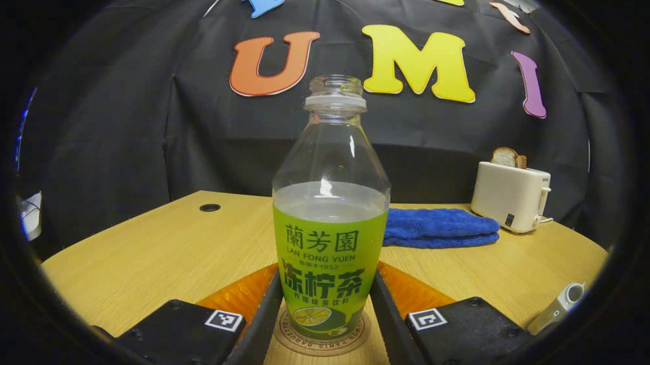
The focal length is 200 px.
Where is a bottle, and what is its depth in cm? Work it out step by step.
Pixel: (329, 183)
Edge pixels: (273, 210), (388, 204)
Apparent size = sqrt((388 - 273)**2 + (210 - 204)**2) = 115 px
Actual size ~ 5.4 cm
Distance = focal length * actual size / apparent size = 200 * 5.4 / 115 = 9.4 cm
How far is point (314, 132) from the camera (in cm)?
9.7
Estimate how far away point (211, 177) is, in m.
0.570
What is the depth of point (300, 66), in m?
0.486
